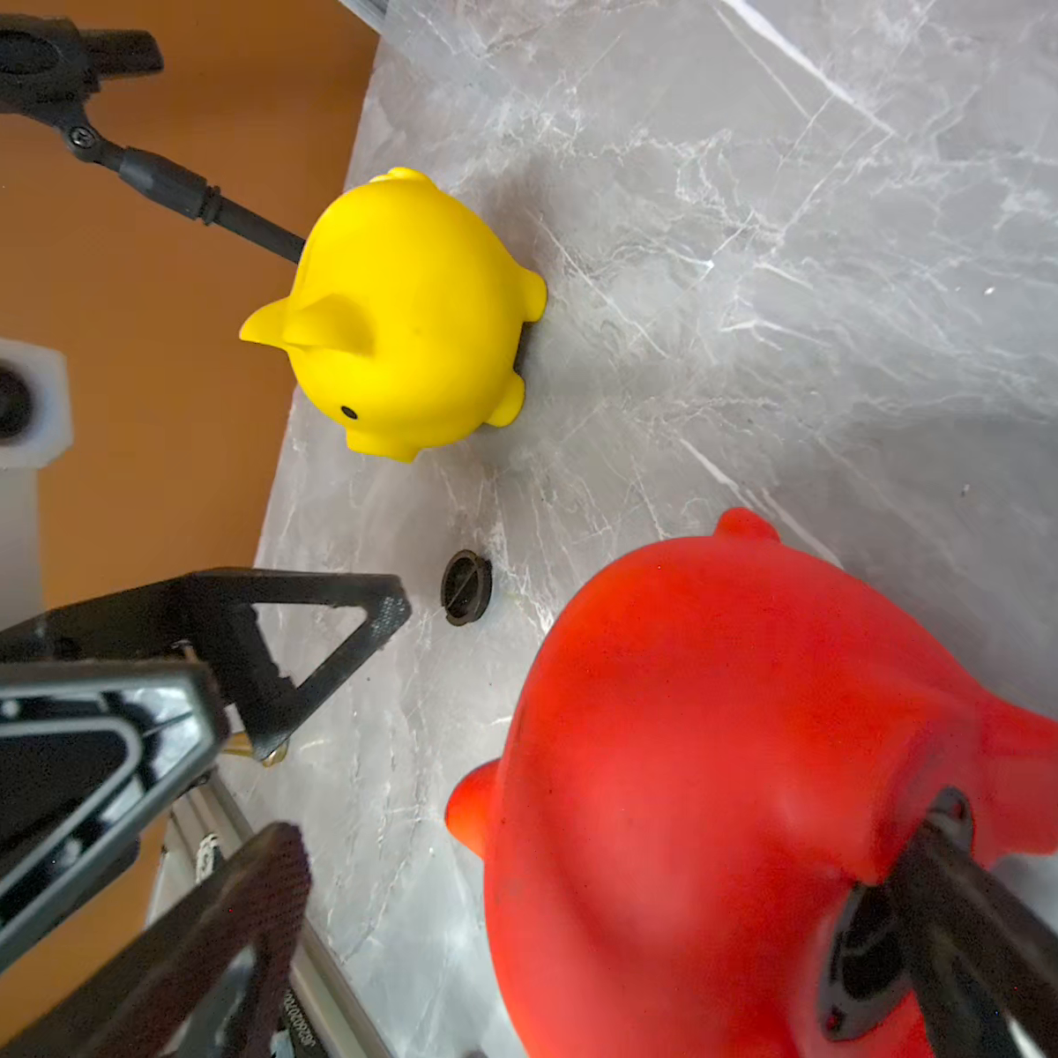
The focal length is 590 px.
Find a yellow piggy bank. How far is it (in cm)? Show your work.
Pixel: (395, 324)
Edge pixels: (325, 413), (495, 236)
Size in the image = √((495 - 325)² + (413 - 236)²) = 245 px
Physical size ≈ 10.5 cm
Distance from the camera = focal length × physical size / size in the image = 590 × 10.5 / 245 = 25.3 cm
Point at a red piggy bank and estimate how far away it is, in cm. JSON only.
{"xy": [748, 725], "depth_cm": 9.4}
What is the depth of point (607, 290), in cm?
27.2
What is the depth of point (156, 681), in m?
0.104
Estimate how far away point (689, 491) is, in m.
0.221
